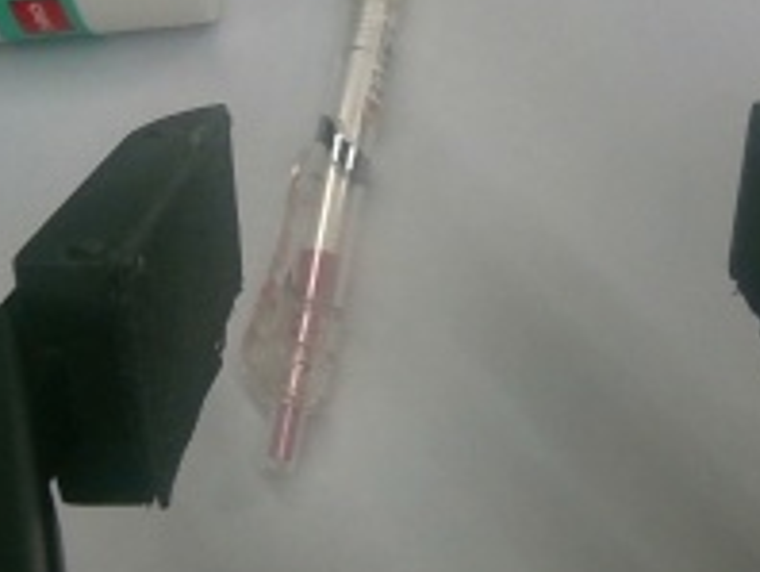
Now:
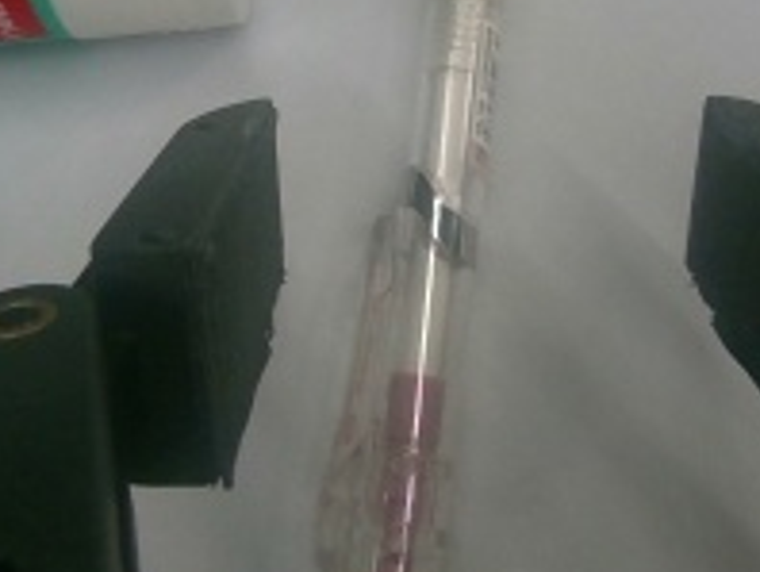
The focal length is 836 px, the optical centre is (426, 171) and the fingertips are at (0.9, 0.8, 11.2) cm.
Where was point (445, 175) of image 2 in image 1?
[346, 119]
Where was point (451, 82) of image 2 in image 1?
[356, 58]
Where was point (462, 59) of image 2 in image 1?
[365, 42]
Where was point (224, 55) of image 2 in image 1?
[201, 45]
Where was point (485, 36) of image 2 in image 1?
[382, 26]
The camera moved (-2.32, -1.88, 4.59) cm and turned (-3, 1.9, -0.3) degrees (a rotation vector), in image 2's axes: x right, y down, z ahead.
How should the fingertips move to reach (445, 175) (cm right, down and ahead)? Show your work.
In image 1: (346, 119)
Lens distortion: small
With the camera's turn undone = (346, 119) rotated by (3, -1.9, 0.3) degrees = (318, 74)
Disparity in x = 318 - 445 = -127 px
Pixels from centre = 318 - 426 = -108 px
Depth = (focal length * move right - pixels from centre * move ahead) / disparity = (836 * (-2.32) - (-108) * 4.59) / (-127) = (-1939.52 - (-495.72)) / (-127) = -1443.8 / (-127) = 11.4 cm
Right of the camera = (x - centre x) * depth / focal length = (445 - 426) * 11.4 / 836 = 0.3 cm
Down from the camera = (y - centre y) * depth / focal length = (175 - 171) * 11.4 / 836 = 0.1 cm
From the fingertips = (right, down, depth) - fingertips = (0.3, 0.1, 11.4) - (0.9, 0.8, 11.2) = (-0.6, -0.7, 0.2) cm
Would the fingertips close on that exact spot? yes
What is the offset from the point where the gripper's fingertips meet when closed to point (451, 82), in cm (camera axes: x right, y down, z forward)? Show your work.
In image 1: (356, 58)
Lens distortion: small
With the camera's turn undone = (356, 58) rotated by (3, -1.9, 0.3) degrees = (328, 12)
Disparity in x = 328 - 451 = -123 px
Pixels from centre = 328 - 426 = -98 px
Depth = (focal length * move right - pixels from centre * move ahead) / disparity = (836 * (-2.32) - (-98) * 4.59) / (-123) = (-1939.52 - (-449.82)) / (-123) = -1489.7 / (-123) = 12.1 cm
Right of the camera = (x - centre x) * depth / focal length = (451 - 426) * 12.1 / 836 = 0.4 cm
Down from the camera = (y - centre y) * depth / focal length = (82 - 171) * 12.1 / 836 = -1.3 cm
From the fingertips = (right, down, depth) - fingertips = (0.4, -1.3, 12.1) - (0.9, 0.8, 11.2) = (-0.5, -2.1, 0.9) cm
Would the fingertips close on that exact spot? maybe
